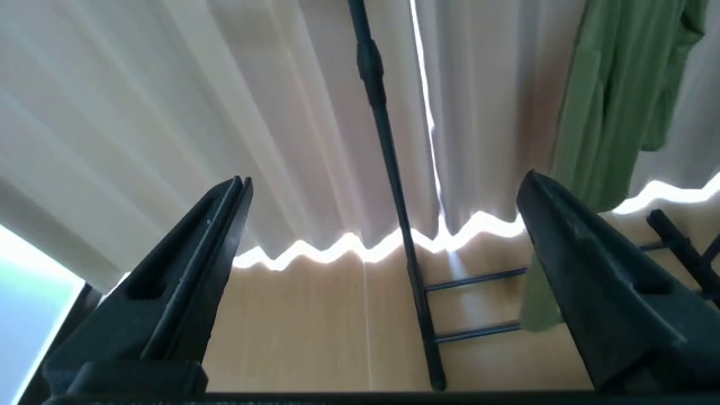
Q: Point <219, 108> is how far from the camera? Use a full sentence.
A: Looking through the camera, point <219, 108> is about 89.5 cm away.
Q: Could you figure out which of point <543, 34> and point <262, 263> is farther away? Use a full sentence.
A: Out of point <543, 34> and point <262, 263>, the one further from the camera is point <262, 263>.
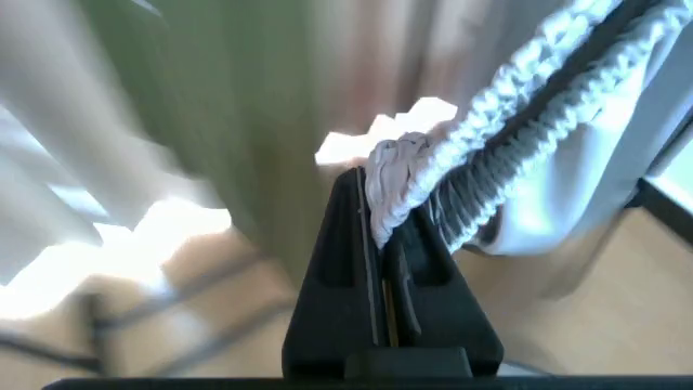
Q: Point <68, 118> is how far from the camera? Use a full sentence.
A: Looking through the camera, point <68, 118> is about 61.6 cm away.
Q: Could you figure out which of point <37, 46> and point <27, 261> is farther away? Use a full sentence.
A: Out of point <37, 46> and point <27, 261>, the one further from the camera is point <27, 261>.
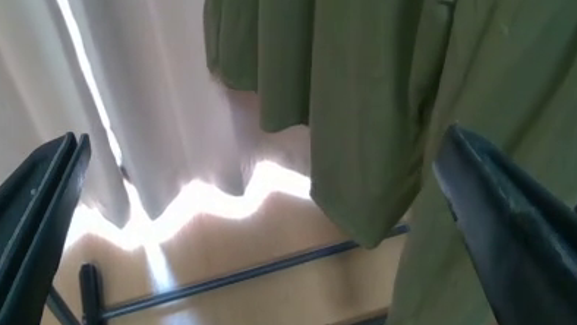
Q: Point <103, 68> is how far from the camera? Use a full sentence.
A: Looking through the camera, point <103, 68> is about 68.2 cm away.
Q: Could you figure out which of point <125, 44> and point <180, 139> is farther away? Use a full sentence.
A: Out of point <125, 44> and point <180, 139>, the one further from the camera is point <180, 139>.
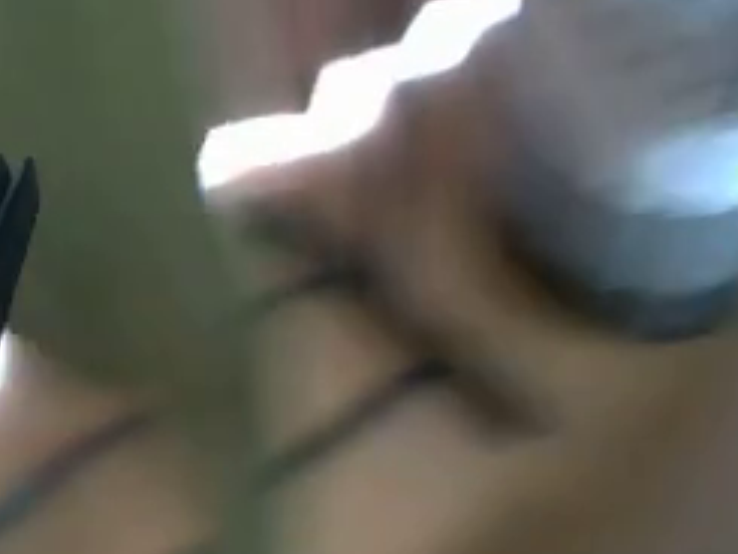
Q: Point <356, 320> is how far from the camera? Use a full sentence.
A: Looking through the camera, point <356, 320> is about 102.5 cm away.
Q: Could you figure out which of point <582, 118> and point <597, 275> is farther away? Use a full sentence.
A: Out of point <582, 118> and point <597, 275>, the one further from the camera is point <597, 275>.
